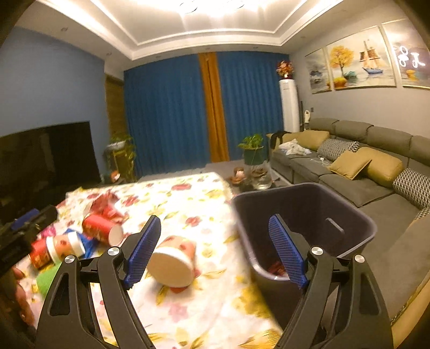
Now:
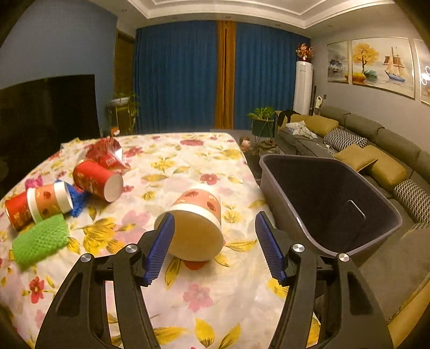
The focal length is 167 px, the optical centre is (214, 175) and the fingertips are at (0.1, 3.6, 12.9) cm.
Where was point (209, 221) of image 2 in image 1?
[181, 259]
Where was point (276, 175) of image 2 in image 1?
[243, 215]
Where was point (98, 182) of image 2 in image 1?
[103, 231]
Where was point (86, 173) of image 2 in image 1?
[93, 225]
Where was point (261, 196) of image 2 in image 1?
[234, 232]
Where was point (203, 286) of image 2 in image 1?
[182, 304]
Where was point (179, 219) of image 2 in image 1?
[160, 258]
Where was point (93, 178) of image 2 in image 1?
[99, 229]
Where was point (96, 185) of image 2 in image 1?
[102, 234]
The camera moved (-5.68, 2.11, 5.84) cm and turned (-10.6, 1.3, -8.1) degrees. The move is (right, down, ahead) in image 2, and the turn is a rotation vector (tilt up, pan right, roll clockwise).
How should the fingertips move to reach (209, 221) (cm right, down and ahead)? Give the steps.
Same point in image 1: (181, 259)
Lens distortion: too large to triangulate
Depth: about 14.1 cm
Right of the camera = (x - centre x) * depth / focal length = (209 - 214) * 14.1 / 167 = -0.4 cm
Down from the camera = (y - centre y) * depth / focal length = (221 - 175) * 14.1 / 167 = 3.9 cm
Offset = (right, down, depth) - fingertips = (-0.4, 3.9, 14.1) - (0.1, 3.6, 12.9) = (-0.5, 0.3, 1.2) cm
Between the fingers? maybe
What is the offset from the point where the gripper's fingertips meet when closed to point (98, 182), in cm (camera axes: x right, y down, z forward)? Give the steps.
Same point in image 1: (103, 231)
Lens distortion: too large to triangulate
Depth: about 22.0 cm
Right of the camera: about -18.7 cm
Down from the camera: about 1.1 cm
Offset = (right, down, depth) - fingertips = (-18.7, 1.1, 22.0) - (0.1, 3.6, 12.9) = (-18.8, -2.5, 9.1) cm
Between the fingers? no
